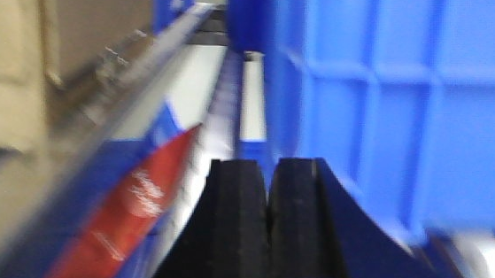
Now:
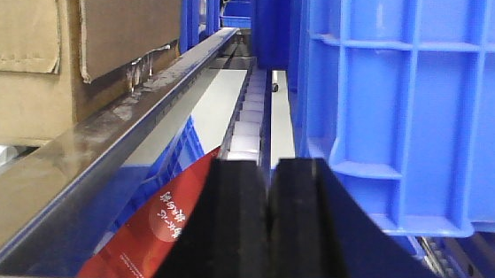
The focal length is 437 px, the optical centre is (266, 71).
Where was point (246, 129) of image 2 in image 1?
[218, 123]
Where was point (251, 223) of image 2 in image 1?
on the gripper
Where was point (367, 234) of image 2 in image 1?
on the gripper
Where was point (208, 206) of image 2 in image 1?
on the gripper
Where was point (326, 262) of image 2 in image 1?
on the gripper
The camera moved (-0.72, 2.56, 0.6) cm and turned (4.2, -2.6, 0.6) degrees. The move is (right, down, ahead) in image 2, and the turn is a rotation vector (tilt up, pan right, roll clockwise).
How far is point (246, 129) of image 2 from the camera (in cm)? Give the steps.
Same point in image 1: (218, 123)
Lens distortion: small
With the camera's turn undone = (218, 123) rotated by (-4.2, 2.6, -0.6) degrees = (238, 156)
Disparity in y = 156 - 129 = 27 px
Pixels from centre = 156 - 71 = 85 px
Depth = (focal length * move down - pixels from centre * move ahead) / disparity = (437 * 2.56 - 85 * 0.6) / 27 = (1118.72 - 51) / 27 = 1067.72 / 27 = 39.5 cm
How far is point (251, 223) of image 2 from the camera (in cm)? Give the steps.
Same point in image 1: it moves with the camera, so can't triangulate
Depth ~ 8.3 cm
